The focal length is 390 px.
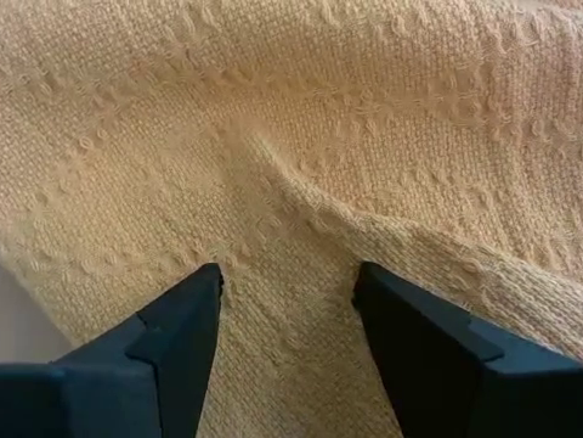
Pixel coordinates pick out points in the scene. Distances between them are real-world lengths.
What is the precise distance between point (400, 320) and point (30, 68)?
0.123m

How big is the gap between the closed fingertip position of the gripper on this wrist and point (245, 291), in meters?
0.016

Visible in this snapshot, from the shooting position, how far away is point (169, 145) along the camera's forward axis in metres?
0.119

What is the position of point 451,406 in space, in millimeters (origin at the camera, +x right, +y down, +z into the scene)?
(26, 31, 67)

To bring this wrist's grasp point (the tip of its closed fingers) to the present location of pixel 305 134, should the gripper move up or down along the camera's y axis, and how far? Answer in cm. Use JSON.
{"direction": "up", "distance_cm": 4.5}

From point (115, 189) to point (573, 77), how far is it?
0.142 m

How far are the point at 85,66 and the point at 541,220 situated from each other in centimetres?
14.1

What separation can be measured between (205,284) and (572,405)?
0.066 meters

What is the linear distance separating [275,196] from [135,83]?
54 millimetres

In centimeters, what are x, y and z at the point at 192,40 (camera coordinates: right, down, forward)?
(-2.9, -5.3, 11.5)

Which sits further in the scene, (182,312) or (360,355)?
(360,355)

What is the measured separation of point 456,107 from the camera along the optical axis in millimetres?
122

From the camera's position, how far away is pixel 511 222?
117 mm

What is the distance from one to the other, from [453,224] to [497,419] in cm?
6.7

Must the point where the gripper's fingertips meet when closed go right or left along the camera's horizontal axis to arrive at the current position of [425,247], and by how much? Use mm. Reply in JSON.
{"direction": "right", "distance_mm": 33}

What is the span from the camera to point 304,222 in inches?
4.44

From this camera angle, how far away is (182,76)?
0.384 ft

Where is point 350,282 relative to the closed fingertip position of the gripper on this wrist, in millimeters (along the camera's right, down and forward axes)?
(13, -1, 1)

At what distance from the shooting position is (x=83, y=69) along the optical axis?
4.42 inches

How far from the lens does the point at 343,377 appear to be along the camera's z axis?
10.7 centimetres

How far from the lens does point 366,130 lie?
4.80 inches

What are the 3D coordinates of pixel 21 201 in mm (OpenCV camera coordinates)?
(-80, -5, 111)

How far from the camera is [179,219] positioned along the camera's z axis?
0.372 ft

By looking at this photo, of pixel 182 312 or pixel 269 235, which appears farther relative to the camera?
pixel 269 235

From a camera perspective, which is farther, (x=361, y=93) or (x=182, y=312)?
(x=361, y=93)
